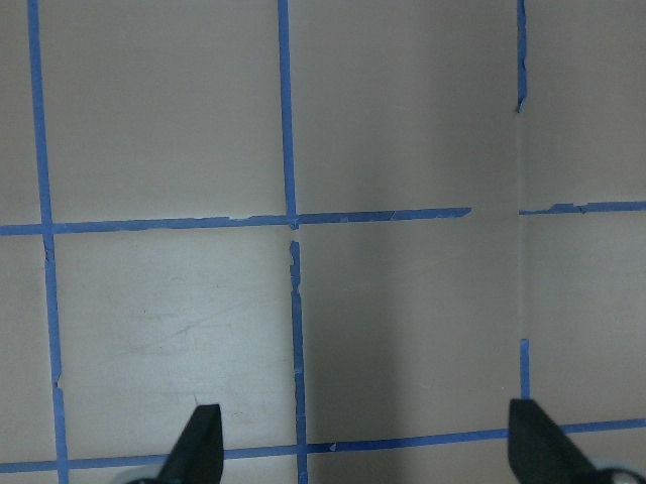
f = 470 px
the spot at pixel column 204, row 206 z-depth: 46.9 centimeters
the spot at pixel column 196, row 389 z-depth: 47.7 centimeters
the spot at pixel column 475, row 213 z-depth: 48.9 centimeters
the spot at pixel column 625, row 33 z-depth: 49.2 centimeters
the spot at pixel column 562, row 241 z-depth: 49.7 centimeters
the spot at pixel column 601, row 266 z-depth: 50.2 centimeters
